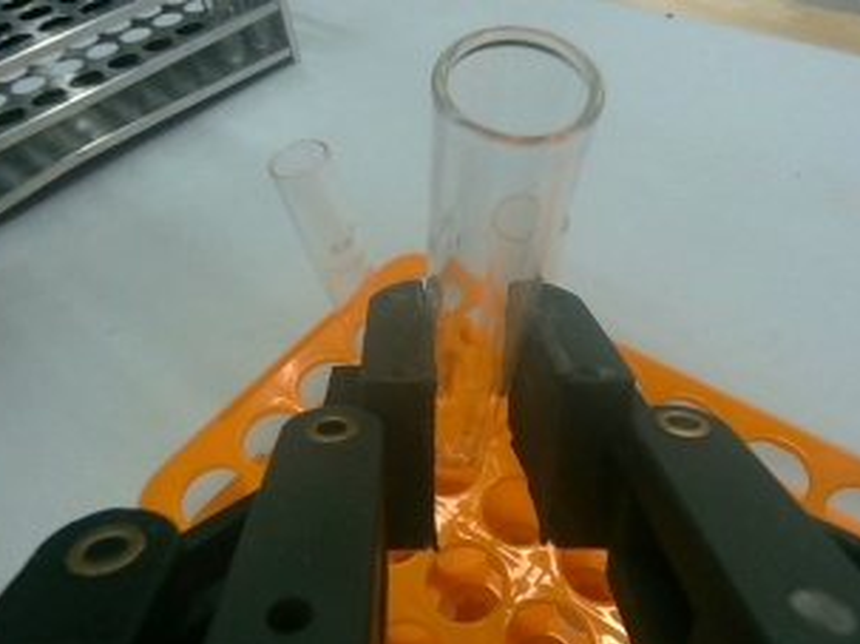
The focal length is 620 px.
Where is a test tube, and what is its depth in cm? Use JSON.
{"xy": [302, 171], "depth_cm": 14.0}
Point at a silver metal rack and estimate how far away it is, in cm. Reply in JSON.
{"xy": [1, 89], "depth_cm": 32.1}
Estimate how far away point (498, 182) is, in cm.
6.5
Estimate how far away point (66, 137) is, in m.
0.343
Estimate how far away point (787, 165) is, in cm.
30.1
